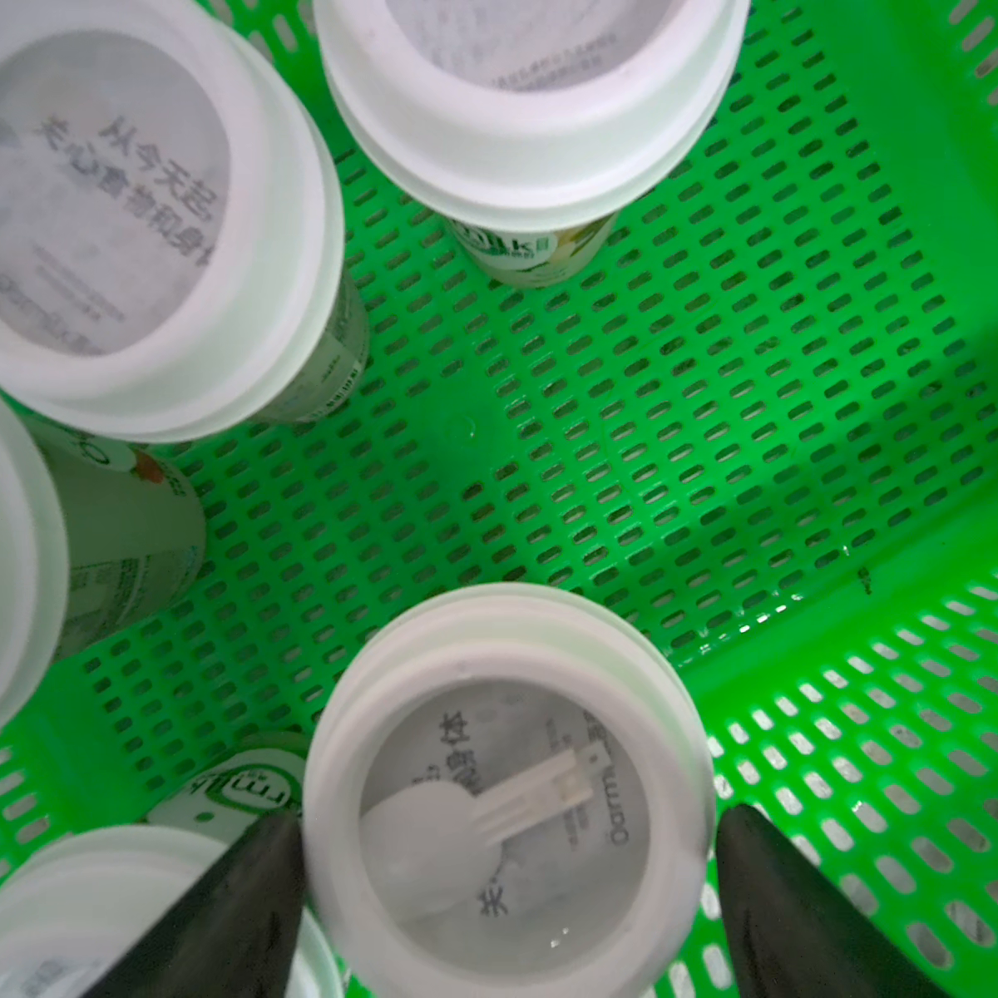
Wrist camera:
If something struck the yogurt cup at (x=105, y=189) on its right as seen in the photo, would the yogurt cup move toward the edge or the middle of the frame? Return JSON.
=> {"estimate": "the edge"}
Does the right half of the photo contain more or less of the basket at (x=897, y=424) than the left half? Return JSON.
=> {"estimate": "more"}
